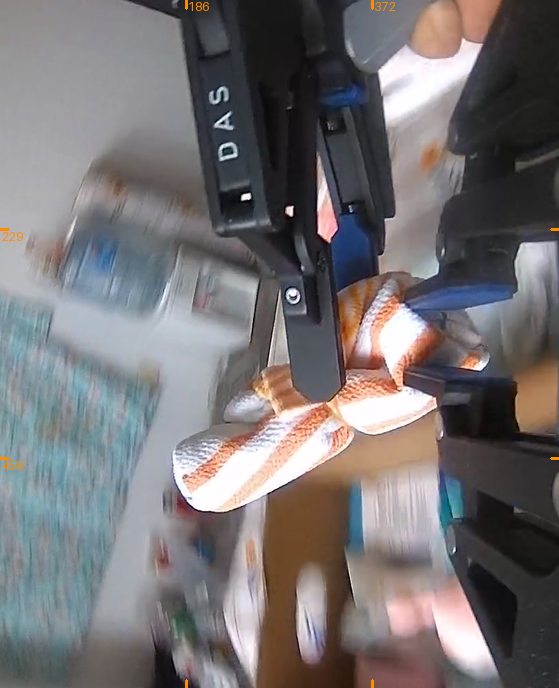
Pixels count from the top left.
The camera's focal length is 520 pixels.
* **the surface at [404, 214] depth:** 60 cm.
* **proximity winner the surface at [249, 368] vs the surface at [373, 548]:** The surface at [373, 548].
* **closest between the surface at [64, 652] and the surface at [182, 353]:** The surface at [64, 652].
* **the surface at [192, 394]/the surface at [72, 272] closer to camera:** The surface at [72, 272].
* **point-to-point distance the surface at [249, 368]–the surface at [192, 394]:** 31 cm.
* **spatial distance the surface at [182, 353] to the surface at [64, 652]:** 130 cm.
